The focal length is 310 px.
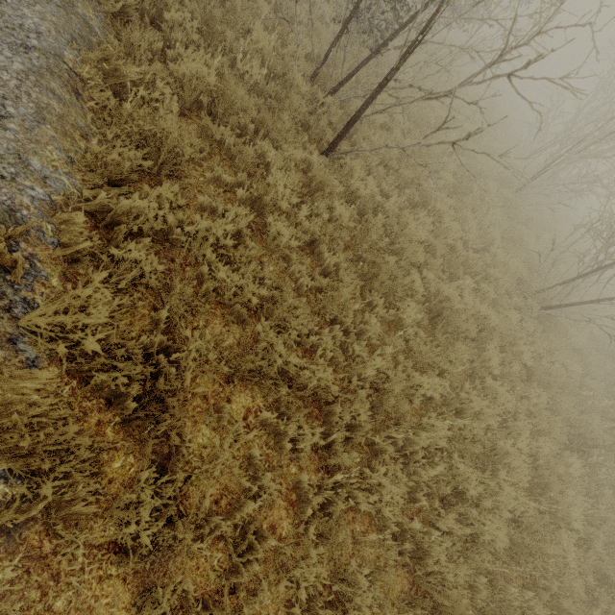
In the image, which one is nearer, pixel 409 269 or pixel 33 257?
pixel 33 257

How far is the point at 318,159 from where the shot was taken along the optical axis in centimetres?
548

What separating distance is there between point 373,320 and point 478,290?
4.36 m

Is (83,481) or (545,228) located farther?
(545,228)

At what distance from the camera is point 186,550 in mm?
2500

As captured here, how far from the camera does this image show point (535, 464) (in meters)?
5.66

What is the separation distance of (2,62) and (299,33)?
6643 mm

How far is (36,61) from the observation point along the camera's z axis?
9.59 feet

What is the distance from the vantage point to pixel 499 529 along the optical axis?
13.9ft

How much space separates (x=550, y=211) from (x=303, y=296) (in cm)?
1941

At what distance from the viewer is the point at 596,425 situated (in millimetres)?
6887

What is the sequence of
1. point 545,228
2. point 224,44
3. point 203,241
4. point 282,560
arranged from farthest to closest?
point 545,228
point 224,44
point 203,241
point 282,560

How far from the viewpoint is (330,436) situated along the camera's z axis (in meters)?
3.55

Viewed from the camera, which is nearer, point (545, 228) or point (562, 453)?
point (562, 453)

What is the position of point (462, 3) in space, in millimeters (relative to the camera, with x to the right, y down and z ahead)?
(6490, -12719, 12859)

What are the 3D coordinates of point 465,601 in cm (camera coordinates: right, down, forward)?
(158, 294, 308)

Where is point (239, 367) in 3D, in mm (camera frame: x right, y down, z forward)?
(-614, 544, 2787)

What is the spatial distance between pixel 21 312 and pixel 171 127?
234 cm

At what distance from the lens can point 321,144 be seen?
611 centimetres

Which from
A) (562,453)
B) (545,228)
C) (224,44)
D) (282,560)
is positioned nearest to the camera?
(282,560)

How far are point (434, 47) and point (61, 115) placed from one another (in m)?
19.0

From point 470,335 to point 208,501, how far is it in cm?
552

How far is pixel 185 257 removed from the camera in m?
3.58
